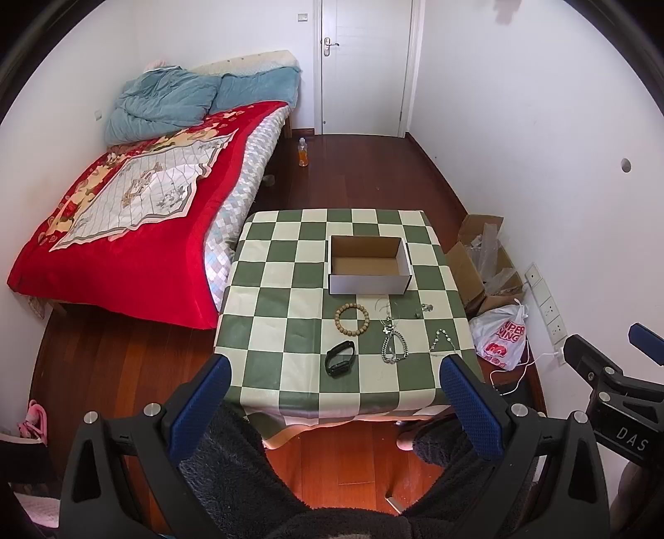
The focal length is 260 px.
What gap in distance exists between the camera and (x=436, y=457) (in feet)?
1.570

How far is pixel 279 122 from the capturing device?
139.7 centimetres

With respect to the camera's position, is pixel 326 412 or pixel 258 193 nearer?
pixel 326 412

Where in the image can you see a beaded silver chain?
(443,344)

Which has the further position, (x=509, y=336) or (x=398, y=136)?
(x=398, y=136)

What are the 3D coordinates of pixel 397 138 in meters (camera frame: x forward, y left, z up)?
(2.275, -0.656, 1.471)

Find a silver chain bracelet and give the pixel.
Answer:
(393, 346)

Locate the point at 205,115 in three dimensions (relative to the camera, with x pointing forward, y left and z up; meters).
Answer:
(1.488, 1.008, 1.300)

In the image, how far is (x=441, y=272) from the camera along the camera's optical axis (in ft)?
2.048

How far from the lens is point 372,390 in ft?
1.459

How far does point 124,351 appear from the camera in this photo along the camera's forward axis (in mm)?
870

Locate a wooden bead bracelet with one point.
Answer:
[352, 318]

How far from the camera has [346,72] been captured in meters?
1.741

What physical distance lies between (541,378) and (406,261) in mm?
856

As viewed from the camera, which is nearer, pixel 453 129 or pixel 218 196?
pixel 218 196

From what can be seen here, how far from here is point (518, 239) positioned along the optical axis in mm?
937

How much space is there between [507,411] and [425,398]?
0.434 metres

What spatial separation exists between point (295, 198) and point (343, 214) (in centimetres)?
90.1

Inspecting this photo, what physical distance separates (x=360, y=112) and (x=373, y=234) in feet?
6.771

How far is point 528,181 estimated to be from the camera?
0.809m

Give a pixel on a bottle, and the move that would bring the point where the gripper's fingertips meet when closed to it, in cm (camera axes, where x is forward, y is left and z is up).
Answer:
[304, 153], offset (161.9, 22.5, 100.5)

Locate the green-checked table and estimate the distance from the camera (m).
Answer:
(291, 332), 0.518 m

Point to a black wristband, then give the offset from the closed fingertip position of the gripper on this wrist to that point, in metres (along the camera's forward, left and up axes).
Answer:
(340,358), offset (0.355, -0.013, -0.117)
